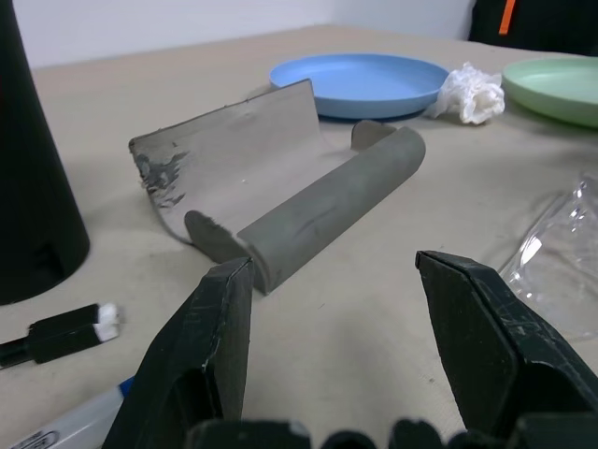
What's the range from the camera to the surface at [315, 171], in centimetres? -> 25.8 centimetres
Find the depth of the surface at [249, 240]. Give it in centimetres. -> 15.8 centimetres
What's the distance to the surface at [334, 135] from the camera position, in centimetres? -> 31.0 centimetres
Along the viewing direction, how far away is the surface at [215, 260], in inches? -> 7.3 inches
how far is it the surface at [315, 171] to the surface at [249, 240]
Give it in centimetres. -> 11.4 centimetres
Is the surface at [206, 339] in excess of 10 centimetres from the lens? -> No
